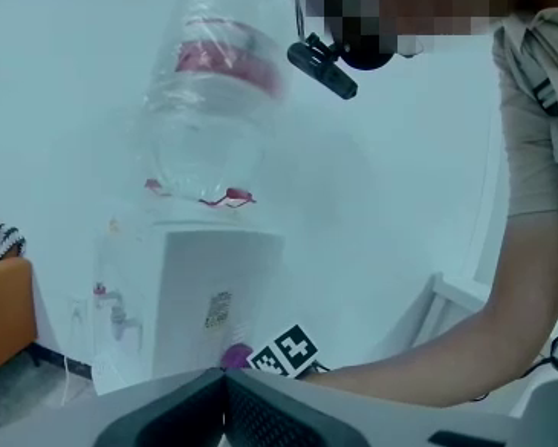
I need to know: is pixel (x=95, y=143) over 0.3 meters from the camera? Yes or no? yes
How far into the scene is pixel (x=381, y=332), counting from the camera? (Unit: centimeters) 84.2 centimeters
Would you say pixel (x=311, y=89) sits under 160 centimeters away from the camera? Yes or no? yes
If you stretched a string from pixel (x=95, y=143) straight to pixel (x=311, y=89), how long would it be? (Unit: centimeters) 72.1 centimeters
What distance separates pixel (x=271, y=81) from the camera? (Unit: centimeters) 37.6 centimeters
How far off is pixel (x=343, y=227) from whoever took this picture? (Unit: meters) 0.771 meters
